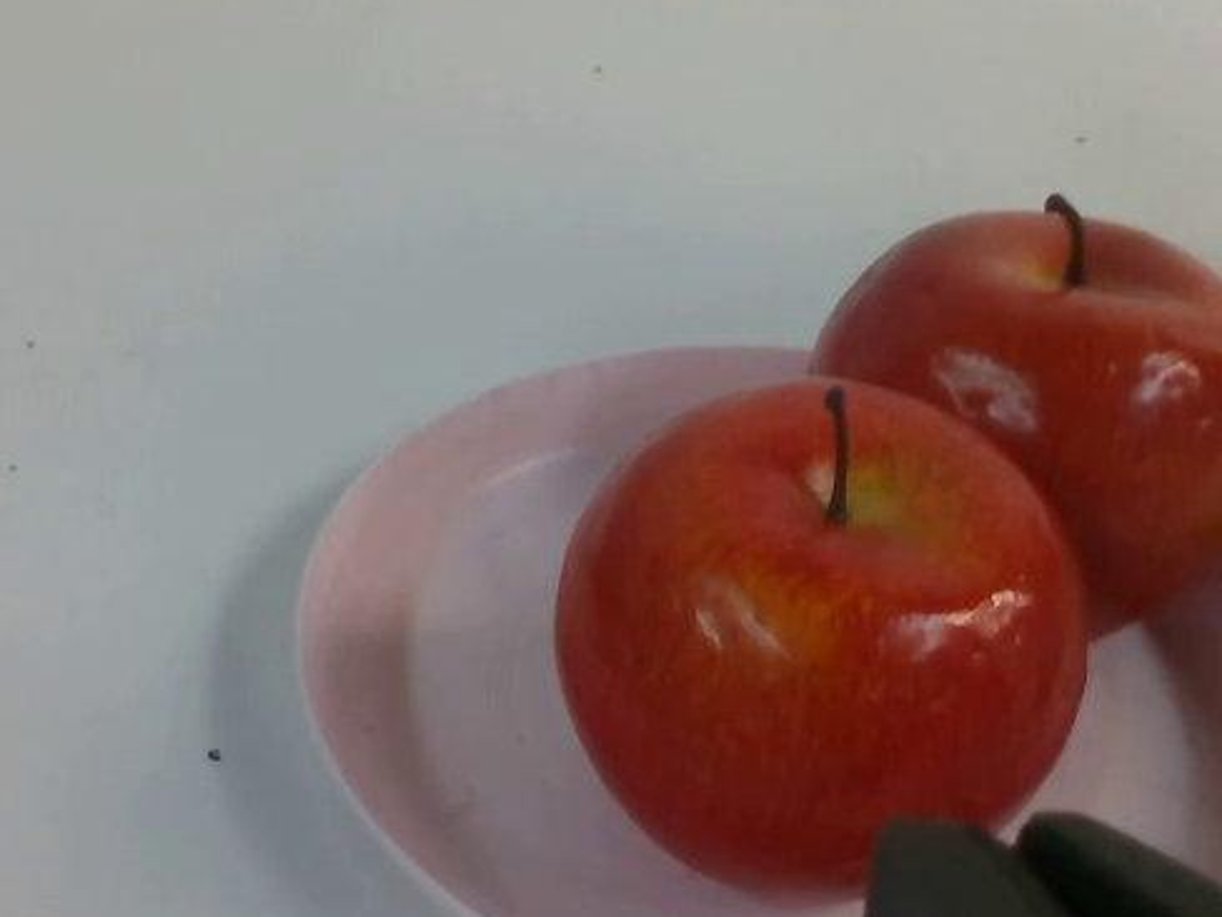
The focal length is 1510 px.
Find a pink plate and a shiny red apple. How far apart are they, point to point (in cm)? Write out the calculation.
Pink plate: pixel (434, 564), depth ≈ 31.1 cm
Shiny red apple: pixel (825, 615), depth ≈ 19.9 cm
Gap across the image ≈ 5.1 cm
Depth gap = 31.1 - 19.9 = 11.2 cm
Distance = √(gap across the image² + depth gap²) = √(5.1² + 11.2²) = 12.3 cm
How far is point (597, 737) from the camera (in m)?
0.228
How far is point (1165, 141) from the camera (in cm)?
45.7
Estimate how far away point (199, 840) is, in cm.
26.5
